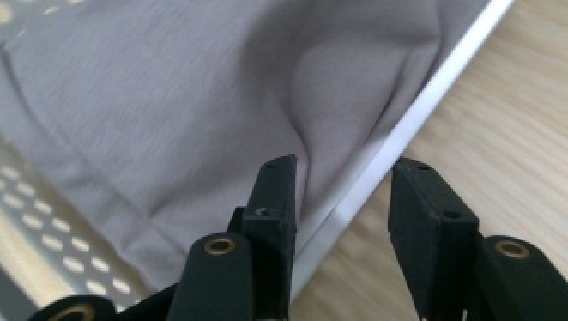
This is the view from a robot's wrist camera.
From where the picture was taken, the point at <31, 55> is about eight inches away.
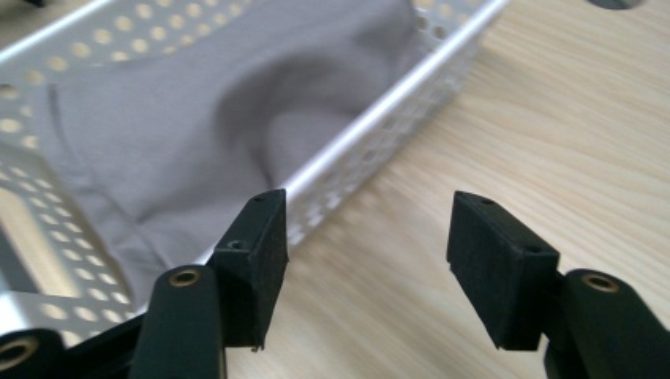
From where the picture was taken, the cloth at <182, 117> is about nine inches away.
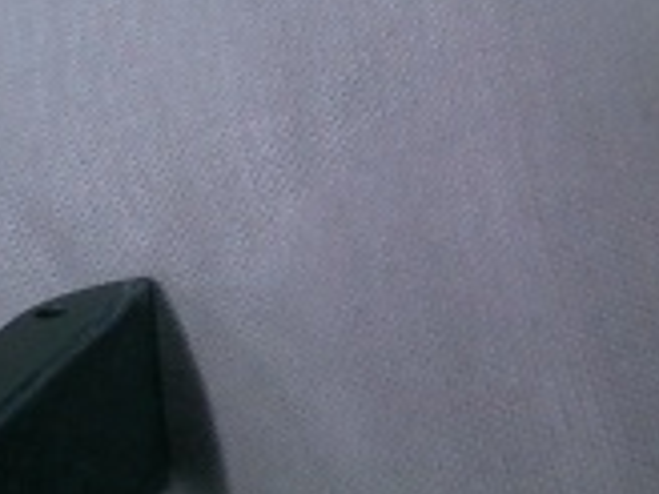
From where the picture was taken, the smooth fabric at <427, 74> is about four inches away.
